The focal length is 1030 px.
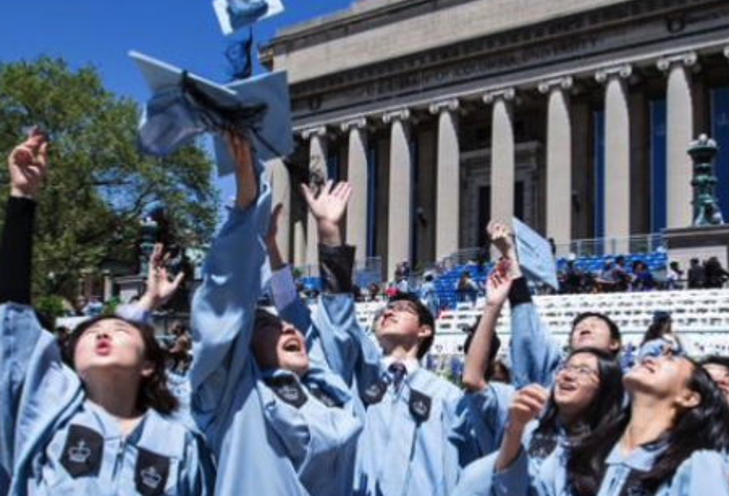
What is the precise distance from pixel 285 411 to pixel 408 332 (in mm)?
1755

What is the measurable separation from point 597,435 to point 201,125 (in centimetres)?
176

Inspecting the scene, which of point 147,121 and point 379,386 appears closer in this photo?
point 147,121

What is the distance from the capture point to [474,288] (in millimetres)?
30456

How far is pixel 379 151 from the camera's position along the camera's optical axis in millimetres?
51265

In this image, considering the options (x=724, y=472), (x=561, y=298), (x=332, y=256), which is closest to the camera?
(x=724, y=472)

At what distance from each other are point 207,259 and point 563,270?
2601 cm

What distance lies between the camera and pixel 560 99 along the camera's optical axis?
42.0 m

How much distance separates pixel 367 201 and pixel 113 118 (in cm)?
1248

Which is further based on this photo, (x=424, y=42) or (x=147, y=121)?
(x=424, y=42)

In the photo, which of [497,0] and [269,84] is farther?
[497,0]

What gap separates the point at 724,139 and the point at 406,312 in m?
36.8

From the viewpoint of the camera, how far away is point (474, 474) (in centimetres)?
377

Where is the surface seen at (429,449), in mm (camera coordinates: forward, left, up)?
(4699, -294, -919)

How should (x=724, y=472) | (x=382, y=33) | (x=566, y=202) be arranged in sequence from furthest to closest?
(x=382, y=33) → (x=566, y=202) → (x=724, y=472)

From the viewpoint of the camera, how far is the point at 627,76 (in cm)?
4019

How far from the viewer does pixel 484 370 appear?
15.4 feet

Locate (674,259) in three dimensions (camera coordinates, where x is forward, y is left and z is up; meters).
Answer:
(27.79, -8.38, -0.30)

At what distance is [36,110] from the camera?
159 feet

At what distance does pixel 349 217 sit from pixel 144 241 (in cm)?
1867

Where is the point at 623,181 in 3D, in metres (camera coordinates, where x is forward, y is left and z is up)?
(40.14, -10.08, 2.58)

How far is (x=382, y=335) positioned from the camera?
5.22 metres

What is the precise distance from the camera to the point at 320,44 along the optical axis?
175 ft
